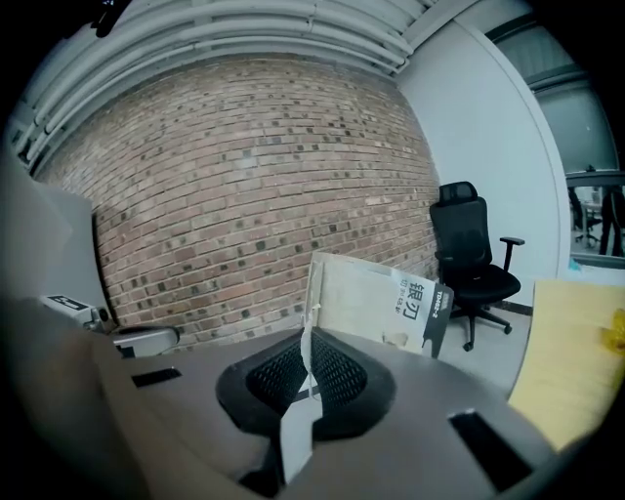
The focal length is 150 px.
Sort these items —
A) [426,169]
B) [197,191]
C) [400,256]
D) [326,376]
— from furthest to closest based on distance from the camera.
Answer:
1. [426,169]
2. [400,256]
3. [197,191]
4. [326,376]

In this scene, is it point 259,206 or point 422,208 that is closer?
point 259,206

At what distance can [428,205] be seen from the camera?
103.4cm

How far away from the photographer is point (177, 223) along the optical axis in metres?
0.528

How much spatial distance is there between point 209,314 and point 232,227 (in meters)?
0.436

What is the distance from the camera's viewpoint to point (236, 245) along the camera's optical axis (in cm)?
62.5

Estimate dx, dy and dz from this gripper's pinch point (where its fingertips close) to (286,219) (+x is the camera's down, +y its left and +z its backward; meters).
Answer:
(-0.229, 0.119, -0.583)

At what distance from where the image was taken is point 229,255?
24.28 inches

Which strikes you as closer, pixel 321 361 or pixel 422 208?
pixel 321 361

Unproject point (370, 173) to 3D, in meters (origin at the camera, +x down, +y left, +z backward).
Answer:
(-0.524, -0.366, -0.828)

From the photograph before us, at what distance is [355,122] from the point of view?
783 millimetres

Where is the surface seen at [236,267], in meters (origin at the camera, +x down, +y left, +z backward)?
(0.051, 0.347, -0.630)

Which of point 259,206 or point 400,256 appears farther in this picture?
point 400,256

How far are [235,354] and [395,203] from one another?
1311 millimetres

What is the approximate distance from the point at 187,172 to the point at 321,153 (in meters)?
0.697

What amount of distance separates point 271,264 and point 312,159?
58.7 cm

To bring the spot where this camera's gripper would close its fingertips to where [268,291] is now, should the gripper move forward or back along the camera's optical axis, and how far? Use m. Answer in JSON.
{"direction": "forward", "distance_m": 0.575}

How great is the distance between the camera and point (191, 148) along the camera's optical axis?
0.513 metres

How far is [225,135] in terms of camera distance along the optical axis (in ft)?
1.834

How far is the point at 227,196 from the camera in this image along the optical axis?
23.45 inches

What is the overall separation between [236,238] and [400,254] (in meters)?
1.010

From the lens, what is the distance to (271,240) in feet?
2.212

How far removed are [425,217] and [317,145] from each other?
99.4 cm

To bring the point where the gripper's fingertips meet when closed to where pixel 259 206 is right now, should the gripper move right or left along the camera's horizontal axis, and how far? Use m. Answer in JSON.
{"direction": "left", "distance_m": 0.242}

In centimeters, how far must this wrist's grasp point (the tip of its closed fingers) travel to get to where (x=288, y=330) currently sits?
69.6

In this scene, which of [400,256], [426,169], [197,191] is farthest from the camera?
[426,169]

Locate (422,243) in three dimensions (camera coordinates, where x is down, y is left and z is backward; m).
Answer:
(-0.099, -0.873, -1.017)
